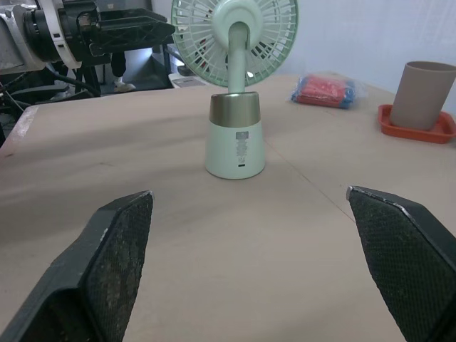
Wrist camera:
Input: Tell me the distance between the camera and the red tray. Report lengths in centimeters. Roughly is fine.
Output: 43
Input: Which of the fan and the table is the camera farther from?
Output: fan
Input: Let me know the length of the red-and-blue packet. Report lengths in centimeters. Roughly is fine.
Output: 12
Input: Which is the far one, the brown cup or the red-and-blue packet?
Output: red-and-blue packet
